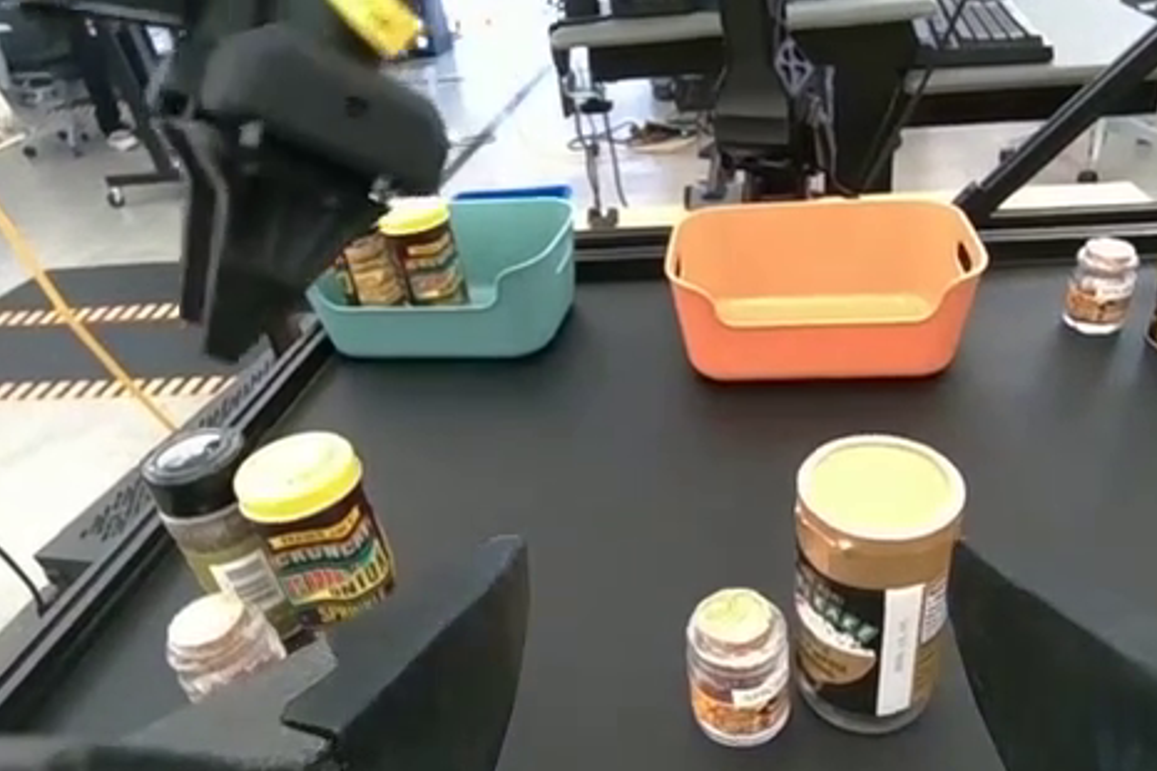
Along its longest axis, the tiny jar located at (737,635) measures 65 mm.
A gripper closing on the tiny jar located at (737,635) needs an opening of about 39 mm.
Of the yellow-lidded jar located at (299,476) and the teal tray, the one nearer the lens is the yellow-lidded jar.
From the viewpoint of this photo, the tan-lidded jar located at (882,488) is 291 mm away.
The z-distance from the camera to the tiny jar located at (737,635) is 309 mm.
